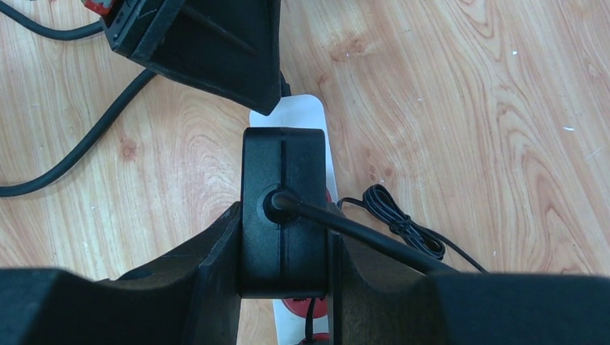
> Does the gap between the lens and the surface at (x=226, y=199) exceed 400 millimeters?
Nope
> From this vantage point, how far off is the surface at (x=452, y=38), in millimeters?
About 248 millimeters
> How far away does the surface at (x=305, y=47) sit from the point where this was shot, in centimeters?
About 24.6 centimeters
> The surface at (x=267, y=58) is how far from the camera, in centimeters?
About 15.4 centimeters
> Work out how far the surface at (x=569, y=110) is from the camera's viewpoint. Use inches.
About 9.5 inches
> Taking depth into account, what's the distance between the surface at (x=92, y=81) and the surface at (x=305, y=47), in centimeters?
About 15.3 centimeters
